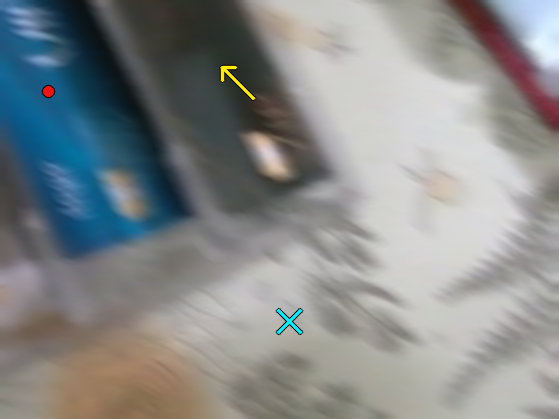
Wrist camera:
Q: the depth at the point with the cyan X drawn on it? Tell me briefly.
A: It's roughly 8.9 inches from the lens.
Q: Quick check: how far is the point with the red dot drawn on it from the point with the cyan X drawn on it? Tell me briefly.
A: Around 3.6 inches, point to point.
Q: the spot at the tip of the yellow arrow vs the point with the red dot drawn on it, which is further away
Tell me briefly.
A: The spot at the tip of the yellow arrow.
